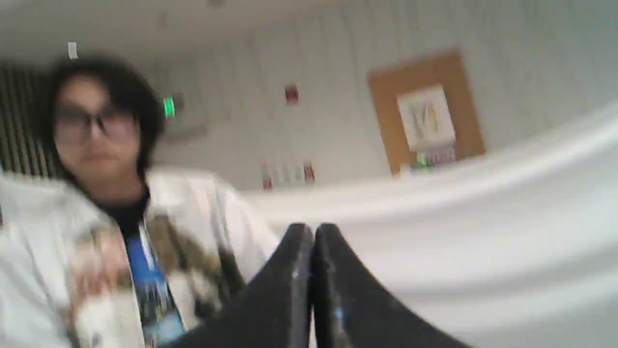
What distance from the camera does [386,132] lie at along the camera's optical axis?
113.01 inches

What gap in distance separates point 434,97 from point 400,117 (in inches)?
9.87

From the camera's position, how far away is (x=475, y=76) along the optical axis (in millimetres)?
2757

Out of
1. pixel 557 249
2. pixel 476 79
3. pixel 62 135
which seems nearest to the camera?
pixel 62 135

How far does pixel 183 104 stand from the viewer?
10.314ft

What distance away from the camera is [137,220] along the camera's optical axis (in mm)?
638

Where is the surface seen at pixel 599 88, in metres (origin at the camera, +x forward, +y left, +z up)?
(2.566, -1.666, 0.360)

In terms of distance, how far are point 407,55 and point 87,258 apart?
8.404 feet

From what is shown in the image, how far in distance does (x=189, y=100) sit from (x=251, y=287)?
10.511ft

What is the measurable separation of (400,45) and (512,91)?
74.7cm

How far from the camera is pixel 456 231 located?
749mm

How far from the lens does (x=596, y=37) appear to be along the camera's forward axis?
258.7 cm

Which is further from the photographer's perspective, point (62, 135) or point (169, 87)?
point (169, 87)

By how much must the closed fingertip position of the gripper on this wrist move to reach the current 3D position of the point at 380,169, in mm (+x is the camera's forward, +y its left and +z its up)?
(2731, -435, -99)

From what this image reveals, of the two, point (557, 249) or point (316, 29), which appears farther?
point (316, 29)

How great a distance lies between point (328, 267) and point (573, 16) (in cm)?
307.9

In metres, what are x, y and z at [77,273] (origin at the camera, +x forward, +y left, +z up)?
(0.581, 0.311, -0.162)

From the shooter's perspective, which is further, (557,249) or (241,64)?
(241,64)

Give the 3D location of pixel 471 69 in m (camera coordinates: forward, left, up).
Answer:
(2.764, -0.993, 0.507)

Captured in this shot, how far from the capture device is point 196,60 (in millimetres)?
3147

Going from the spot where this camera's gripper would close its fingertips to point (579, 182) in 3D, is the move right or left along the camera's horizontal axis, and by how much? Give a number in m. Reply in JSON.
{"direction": "right", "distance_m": 0.412}

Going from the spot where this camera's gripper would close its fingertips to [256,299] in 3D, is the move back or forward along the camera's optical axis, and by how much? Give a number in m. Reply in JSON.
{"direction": "back", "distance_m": 0.045}

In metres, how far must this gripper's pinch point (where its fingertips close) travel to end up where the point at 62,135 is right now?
0.559

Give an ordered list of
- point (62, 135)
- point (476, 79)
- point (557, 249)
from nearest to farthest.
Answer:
point (62, 135)
point (557, 249)
point (476, 79)

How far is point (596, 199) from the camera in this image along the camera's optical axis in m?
0.681

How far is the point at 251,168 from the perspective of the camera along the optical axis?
3.028 metres
